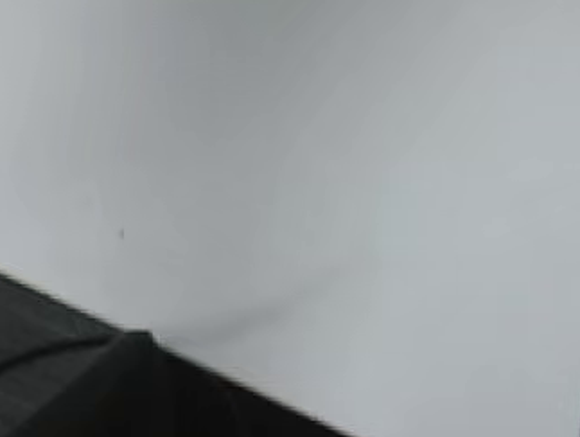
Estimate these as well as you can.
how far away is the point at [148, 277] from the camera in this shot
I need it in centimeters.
Approx. 29.5 centimeters
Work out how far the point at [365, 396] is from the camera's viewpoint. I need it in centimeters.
Approx. 26.7 centimeters
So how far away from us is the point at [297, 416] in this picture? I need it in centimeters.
Approx. 27.9 centimeters
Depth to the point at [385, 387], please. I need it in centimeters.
Approx. 26.4 centimeters
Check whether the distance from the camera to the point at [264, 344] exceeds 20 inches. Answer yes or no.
No
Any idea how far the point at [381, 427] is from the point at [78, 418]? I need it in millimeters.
Approx. 183 millimeters
